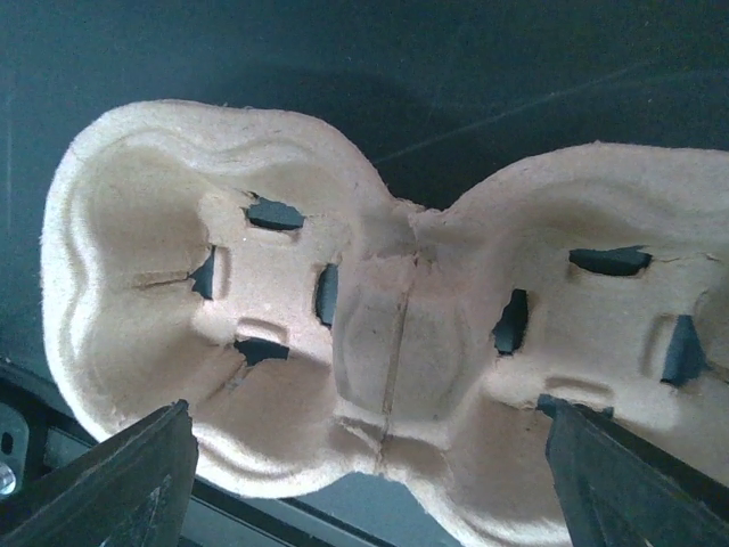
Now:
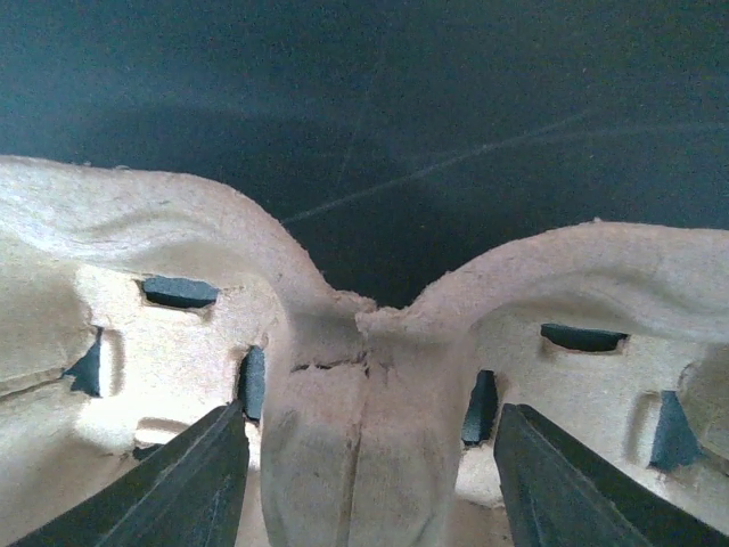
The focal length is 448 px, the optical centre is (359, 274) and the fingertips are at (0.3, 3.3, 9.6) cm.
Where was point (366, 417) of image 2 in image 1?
[412, 291]
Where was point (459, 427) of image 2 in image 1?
[489, 325]
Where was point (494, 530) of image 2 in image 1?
[520, 423]
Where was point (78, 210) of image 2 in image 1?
[218, 137]
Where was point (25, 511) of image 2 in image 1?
[160, 372]
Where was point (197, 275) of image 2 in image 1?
[291, 199]
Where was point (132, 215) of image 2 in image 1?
[254, 141]
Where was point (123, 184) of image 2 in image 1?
[249, 118]
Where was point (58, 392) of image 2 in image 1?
[184, 290]
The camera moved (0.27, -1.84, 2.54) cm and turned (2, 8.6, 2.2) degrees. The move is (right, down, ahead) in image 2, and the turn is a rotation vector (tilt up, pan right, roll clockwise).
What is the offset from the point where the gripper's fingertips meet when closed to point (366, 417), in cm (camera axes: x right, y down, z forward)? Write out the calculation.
Same point in image 1: (412, 291)
Lens distortion: small
With the camera's turn undone = (412, 291) rotated by (-2, -8.6, -2.2) degrees = (345, 306)
Parallax in y = 306 - 417 = -111 px
Pixels from centre = 306 - 274 = 32 px
Depth = (focal length · move down - pixels from centre · move ahead) / parallax = (448 · (-1.84) - 32 · 2.54) / (-111) = (-824.32 - 81.28) / (-111) = -905.6 / (-111) = 8.2 cm
Right of the camera = (x - centre x) · depth / focal length = (366 - 359) · 8.2 / 448 = 0.1 cm
Down from the camera = (y - centre y) · depth / focal length = (417 - 274) · 8.2 / 448 = 2.6 cm
From the fingertips = (right, down, depth) - fingertips = (0.1, 2.6, 8.2) - (0.3, 3.3, 9.6) = (-0.2, -0.7, -1.4) cm
Between the fingers? maybe
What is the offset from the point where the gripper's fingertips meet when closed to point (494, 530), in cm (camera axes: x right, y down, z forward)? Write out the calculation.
Same point in image 1: (520, 423)
Lens distortion: small
With the camera's turn undone = (520, 423) rotated by (-2, -8.6, -2.2) degrees = (454, 429)
Parallax in y = 429 - 530 = -101 px
Pixels from centre = 429 - 274 = 155 px
Depth = (focal length · move down - pixels from centre · move ahead) / parallax = (448 · (-1.84) - 155 · 2.54) / (-101) = (-824.32 - 393.7) / (-101) = -1218.02 / (-101) = 12.1 cm
Right of the camera = (x - centre x) · depth / focal length = (494 - 359) · 12.1 / 448 = 3.6 cm
Down from the camera = (y - centre y) · depth / focal length = (530 - 274) · 12.1 / 448 = 6.9 cm
From the fingertips = (right, down, depth) - fingertips = (3.6, 6.9, 12.1) - (0.3, 3.3, 9.6) = (3.3, 3.6, 2.5) cm
Between the fingers? no
